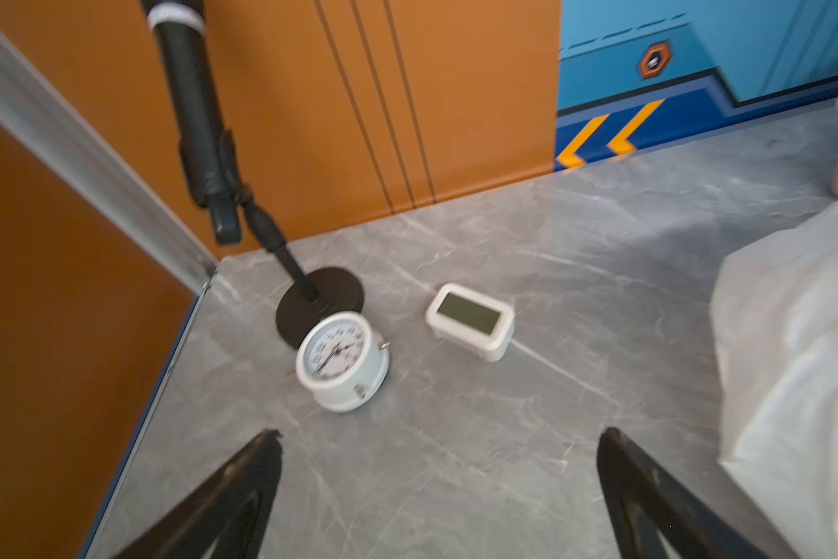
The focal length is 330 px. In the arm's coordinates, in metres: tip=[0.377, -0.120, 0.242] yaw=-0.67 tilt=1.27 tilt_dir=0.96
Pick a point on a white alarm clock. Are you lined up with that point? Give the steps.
White alarm clock: pixel (342, 360)
Where the gripper would land, going straight down: (490, 556)
Offset right in the image: about -0.129 m
Offset up in the image: about 0.140 m
Image right, in the arm's axes = (cos(yaw), sin(yaw)) = (cos(-0.67), sin(-0.67)) = (0.784, -0.621)
Image up, in the arm's axes = (-sin(yaw), cos(yaw)) = (0.621, 0.784)
Move = offset right * image right + offset up * image up = -0.129 * (0.784, -0.621) + 0.140 * (0.621, 0.784) = (-0.014, 0.190) m
Goal = tip + move = (0.377, -0.120) + (-0.014, 0.190) = (0.363, 0.070) m
Length of the move = sqrt((-0.014)^2 + 0.190^2) = 0.191 m
Lined up (within 0.02 m)? 0.191 >= 0.02, so no
